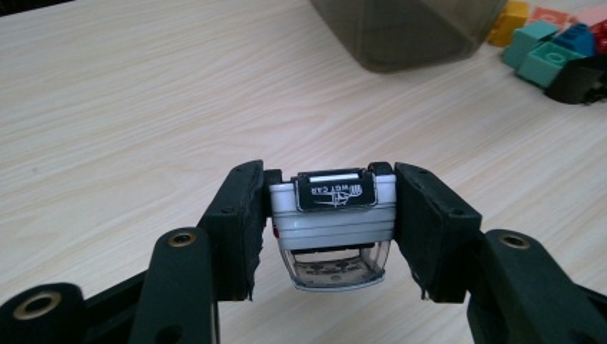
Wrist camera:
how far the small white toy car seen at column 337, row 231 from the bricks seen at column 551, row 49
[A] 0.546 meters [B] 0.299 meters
B
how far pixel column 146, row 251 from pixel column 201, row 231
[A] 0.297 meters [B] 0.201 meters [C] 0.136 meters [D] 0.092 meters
C
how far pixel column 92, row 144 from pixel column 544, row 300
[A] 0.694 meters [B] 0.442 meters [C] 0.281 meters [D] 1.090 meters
C
